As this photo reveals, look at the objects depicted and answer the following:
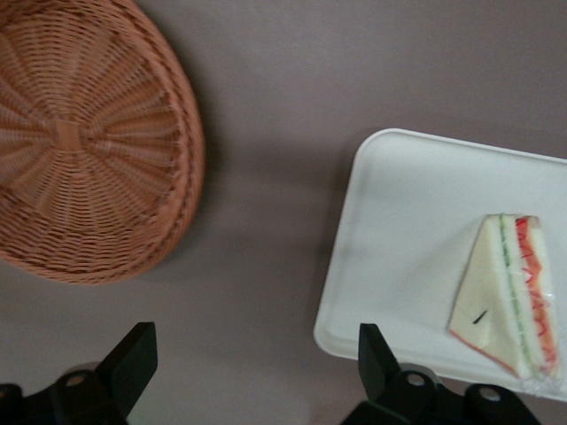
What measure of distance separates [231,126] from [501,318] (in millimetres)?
315

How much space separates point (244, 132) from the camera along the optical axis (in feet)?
1.106

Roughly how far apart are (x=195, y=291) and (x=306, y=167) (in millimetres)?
199

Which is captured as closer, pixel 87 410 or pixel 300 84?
pixel 87 410

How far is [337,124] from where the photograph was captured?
1.072 ft

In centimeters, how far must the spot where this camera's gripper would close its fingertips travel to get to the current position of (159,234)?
20.9

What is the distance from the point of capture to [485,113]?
31.1 cm

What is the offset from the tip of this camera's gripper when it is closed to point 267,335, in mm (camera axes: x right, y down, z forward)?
(-10, 92, 256)

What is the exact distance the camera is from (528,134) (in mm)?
313

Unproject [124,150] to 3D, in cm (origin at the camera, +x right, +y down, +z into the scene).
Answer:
(-16.1, -6.7, 34.1)

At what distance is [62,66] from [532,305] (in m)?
0.486

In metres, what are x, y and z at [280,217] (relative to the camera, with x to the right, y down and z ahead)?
(-0.006, 0.000, 0.365)

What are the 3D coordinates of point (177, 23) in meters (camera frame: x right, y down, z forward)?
(-0.098, -0.175, 0.309)

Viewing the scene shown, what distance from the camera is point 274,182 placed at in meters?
0.352

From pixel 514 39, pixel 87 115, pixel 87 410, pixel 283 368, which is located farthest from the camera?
pixel 283 368

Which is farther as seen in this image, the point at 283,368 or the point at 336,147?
the point at 283,368

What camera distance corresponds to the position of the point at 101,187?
0.358 meters

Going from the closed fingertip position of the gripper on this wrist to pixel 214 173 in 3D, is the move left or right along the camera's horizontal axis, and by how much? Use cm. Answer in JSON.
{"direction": "left", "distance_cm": 6.1}

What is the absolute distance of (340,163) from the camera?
339mm

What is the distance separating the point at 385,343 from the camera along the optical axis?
0.416 feet

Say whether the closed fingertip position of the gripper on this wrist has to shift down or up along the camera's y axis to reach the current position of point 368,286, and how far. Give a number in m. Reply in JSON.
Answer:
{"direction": "down", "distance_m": 0.025}

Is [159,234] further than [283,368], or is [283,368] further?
[283,368]

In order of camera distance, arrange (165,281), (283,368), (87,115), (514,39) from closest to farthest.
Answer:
(514,39), (87,115), (165,281), (283,368)

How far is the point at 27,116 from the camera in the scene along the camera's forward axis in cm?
34.0

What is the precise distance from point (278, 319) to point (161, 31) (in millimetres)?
325

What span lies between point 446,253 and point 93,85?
388 millimetres

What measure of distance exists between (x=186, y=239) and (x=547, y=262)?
14.27 inches
